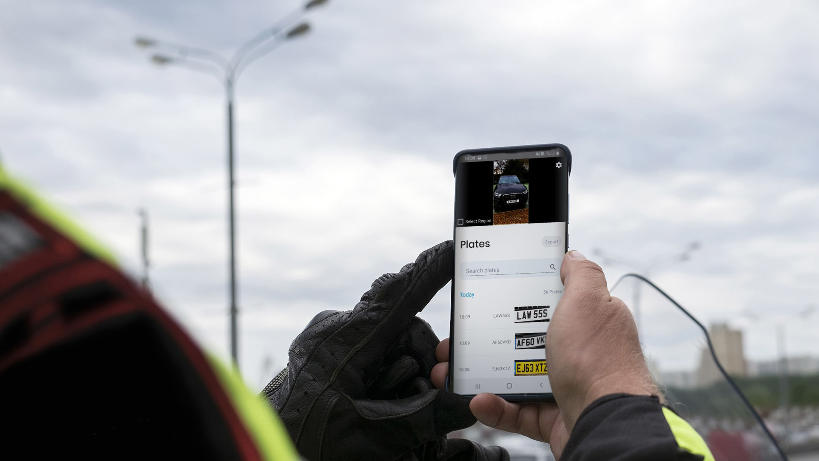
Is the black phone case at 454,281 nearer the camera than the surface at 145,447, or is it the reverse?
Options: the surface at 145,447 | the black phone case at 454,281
the surface at 145,447
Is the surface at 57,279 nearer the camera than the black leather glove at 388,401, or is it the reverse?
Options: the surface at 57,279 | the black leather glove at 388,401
the surface at 57,279
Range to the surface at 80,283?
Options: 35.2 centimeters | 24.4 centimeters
35.2 centimeters
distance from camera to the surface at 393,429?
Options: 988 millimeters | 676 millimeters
676 millimeters
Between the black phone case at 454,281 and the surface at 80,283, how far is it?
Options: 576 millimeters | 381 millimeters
381 millimeters
